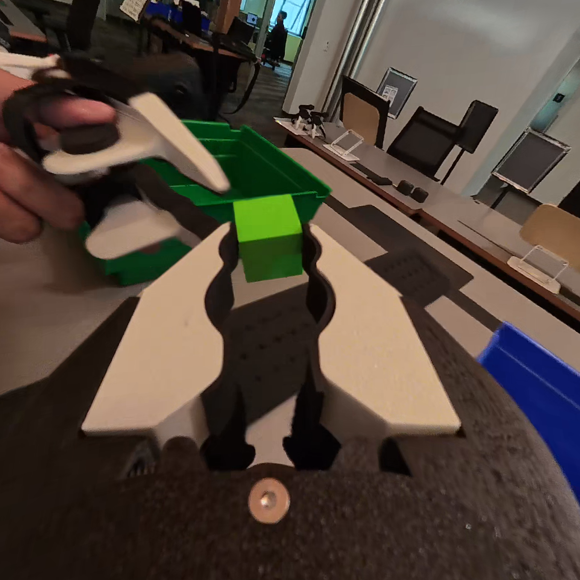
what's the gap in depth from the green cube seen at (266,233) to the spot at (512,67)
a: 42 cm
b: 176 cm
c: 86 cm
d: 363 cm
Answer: d
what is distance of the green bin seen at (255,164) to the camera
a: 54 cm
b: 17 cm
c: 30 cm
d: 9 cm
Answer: a
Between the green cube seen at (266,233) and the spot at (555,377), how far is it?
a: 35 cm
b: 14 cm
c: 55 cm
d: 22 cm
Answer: a
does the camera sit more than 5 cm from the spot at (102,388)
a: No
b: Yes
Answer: b
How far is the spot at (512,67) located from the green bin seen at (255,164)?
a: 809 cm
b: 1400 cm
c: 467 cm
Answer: c
